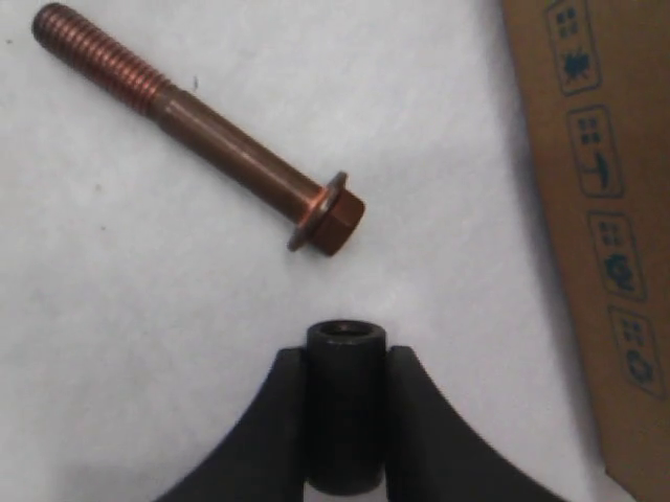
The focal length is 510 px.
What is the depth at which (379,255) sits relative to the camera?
0.123 metres

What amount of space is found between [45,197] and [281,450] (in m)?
0.072

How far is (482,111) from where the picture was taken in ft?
0.411

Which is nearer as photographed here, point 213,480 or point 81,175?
point 213,480

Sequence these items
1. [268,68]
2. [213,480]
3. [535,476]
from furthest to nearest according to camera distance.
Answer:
[535,476] > [268,68] > [213,480]

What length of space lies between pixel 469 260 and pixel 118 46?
0.091m

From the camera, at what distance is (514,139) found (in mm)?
128

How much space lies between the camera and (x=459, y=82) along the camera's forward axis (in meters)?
0.123

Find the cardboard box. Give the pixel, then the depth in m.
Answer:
(597,209), 0.106 m

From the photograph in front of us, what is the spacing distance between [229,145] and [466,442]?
69mm

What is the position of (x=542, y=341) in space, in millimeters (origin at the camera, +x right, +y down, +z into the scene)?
(53, 29, 135)

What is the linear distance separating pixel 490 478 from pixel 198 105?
0.083 metres

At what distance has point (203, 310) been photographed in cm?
11.6

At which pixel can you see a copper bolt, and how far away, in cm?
[200,126], 10.2 cm

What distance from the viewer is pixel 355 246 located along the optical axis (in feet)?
0.400

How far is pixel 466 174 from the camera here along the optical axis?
4.96 inches

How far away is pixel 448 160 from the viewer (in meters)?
0.125

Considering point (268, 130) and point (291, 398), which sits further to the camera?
point (268, 130)

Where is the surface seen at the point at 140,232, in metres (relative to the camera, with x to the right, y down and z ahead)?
(-0.043, 0.001, 0.112)

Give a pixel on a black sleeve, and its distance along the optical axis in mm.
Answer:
[345, 419], 106 mm
